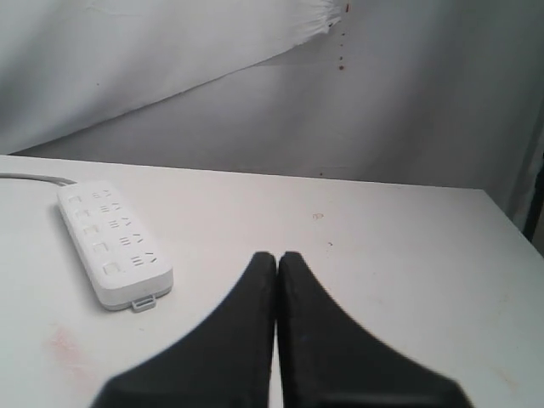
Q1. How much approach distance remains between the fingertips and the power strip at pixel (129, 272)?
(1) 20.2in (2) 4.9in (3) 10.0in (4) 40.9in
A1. (3) 10.0in

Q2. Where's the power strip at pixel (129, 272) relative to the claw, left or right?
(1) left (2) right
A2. (1) left

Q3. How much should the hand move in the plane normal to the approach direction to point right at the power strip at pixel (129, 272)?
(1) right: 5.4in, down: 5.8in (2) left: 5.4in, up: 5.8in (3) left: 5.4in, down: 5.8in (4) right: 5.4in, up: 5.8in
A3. (3) left: 5.4in, down: 5.8in

